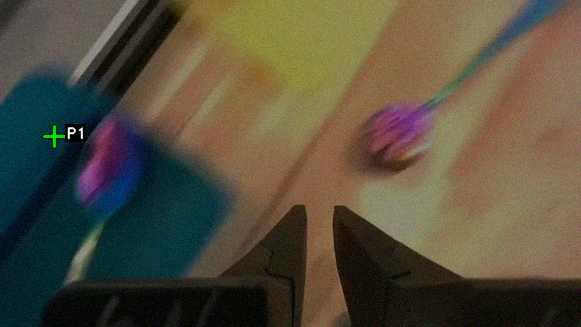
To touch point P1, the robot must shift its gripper 6.3 in to the left, 0.4 in up and 3.1 in forward.
